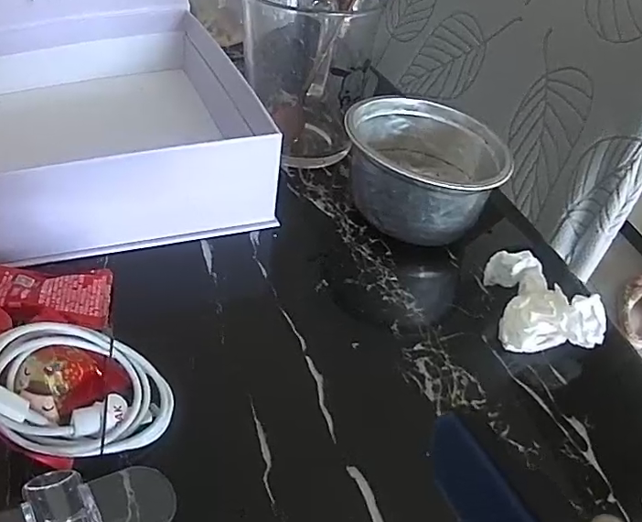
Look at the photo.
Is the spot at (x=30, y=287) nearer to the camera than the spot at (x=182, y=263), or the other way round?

The spot at (x=30, y=287)

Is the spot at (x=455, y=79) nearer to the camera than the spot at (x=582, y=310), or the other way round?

The spot at (x=582, y=310)

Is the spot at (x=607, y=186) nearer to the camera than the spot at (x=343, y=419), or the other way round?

The spot at (x=343, y=419)

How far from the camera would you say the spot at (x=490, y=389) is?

255 millimeters

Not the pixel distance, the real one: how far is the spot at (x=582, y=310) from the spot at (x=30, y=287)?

274 millimeters

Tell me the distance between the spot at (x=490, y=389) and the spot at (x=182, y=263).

169 millimeters

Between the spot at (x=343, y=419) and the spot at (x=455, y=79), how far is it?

440 millimeters

